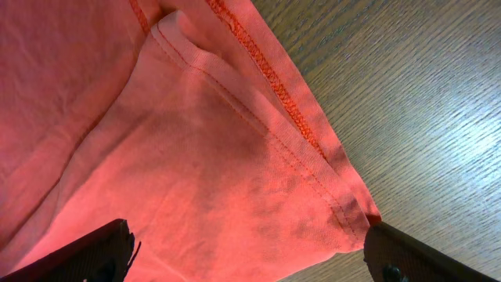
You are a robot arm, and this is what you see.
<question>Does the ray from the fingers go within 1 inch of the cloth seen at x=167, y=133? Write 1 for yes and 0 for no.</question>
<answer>0</answer>
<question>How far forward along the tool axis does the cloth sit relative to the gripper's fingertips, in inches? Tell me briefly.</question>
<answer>3.3 inches ahead.</answer>
